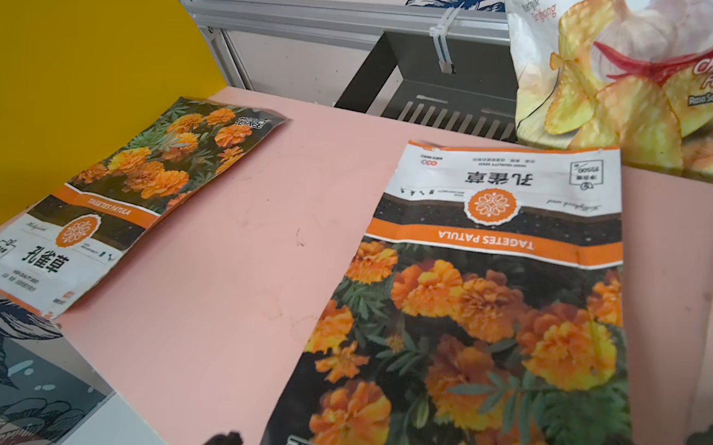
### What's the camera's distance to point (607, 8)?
7.2 inches

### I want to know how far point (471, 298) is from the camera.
5.5 inches

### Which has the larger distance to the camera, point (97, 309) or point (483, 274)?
point (97, 309)

